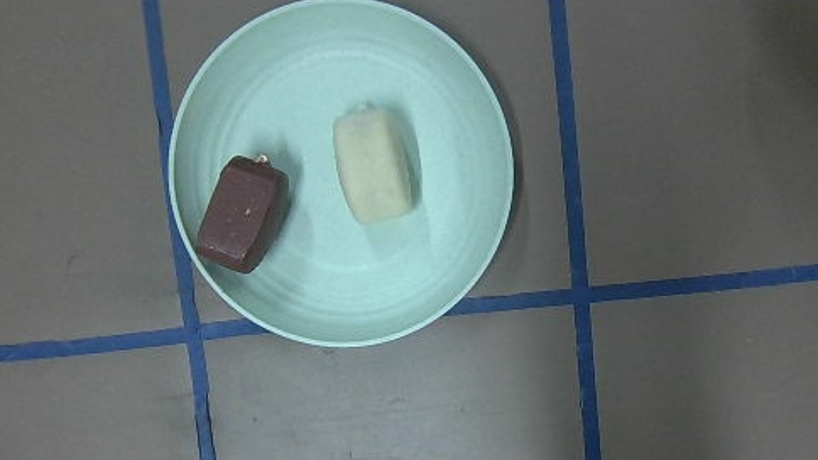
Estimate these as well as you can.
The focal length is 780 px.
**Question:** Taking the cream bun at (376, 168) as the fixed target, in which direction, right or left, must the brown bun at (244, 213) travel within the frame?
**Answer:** right

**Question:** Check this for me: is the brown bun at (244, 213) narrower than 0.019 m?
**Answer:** no

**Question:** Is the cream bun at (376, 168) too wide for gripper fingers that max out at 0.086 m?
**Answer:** no

